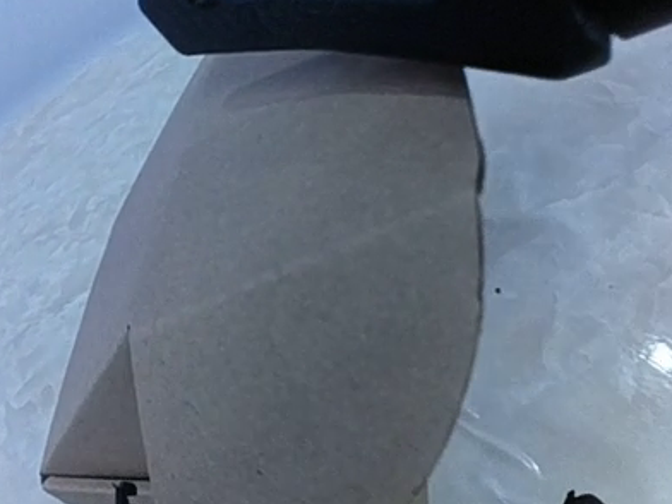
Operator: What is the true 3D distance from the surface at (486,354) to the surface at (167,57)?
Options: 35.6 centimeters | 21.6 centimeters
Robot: 35.6 centimeters
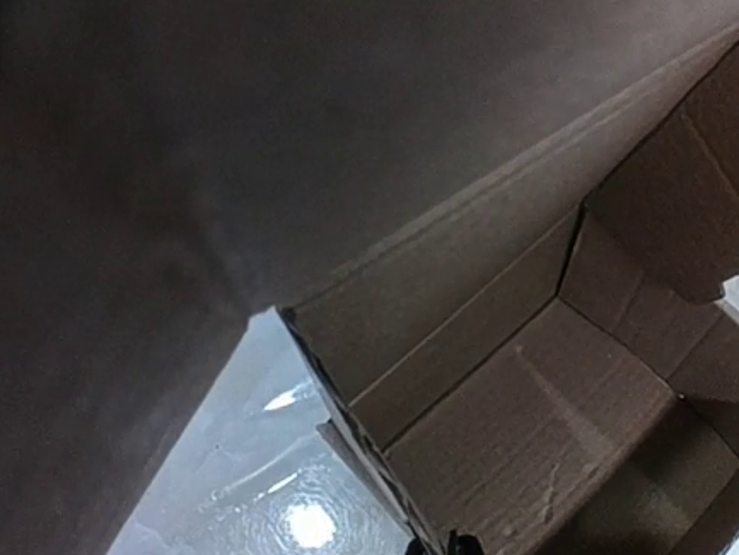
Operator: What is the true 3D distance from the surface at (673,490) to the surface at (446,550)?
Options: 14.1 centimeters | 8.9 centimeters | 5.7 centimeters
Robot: 14.1 centimeters
